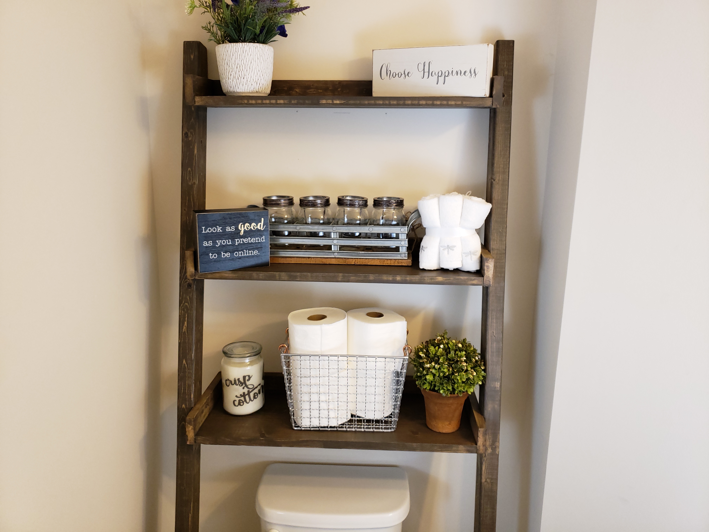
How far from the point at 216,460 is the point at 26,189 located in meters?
0.94

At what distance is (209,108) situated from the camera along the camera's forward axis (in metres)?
1.30

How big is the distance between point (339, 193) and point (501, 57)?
50cm

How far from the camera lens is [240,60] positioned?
1.09 m

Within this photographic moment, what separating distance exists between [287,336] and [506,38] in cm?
94

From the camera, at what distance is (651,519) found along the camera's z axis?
114 cm

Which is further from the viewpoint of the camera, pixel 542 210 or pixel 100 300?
pixel 542 210

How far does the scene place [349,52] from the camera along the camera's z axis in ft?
4.12

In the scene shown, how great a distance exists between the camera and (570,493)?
3.85 feet

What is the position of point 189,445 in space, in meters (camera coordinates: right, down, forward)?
(-0.40, 0.43, 1.21)

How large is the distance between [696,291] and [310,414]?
0.88 metres

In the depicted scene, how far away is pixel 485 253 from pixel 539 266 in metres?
0.26

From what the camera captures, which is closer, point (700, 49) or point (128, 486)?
point (700, 49)

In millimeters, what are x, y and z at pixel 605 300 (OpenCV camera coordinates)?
(548, 74, 1091)

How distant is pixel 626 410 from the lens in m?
1.12

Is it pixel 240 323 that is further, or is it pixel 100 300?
pixel 240 323

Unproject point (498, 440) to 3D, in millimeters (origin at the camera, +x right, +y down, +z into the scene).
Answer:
(326, 395, 1133)

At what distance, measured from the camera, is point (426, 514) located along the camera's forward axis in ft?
4.78

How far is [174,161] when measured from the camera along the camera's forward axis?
1.33m

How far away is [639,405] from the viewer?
1.11m

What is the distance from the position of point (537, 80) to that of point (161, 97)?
3.14ft
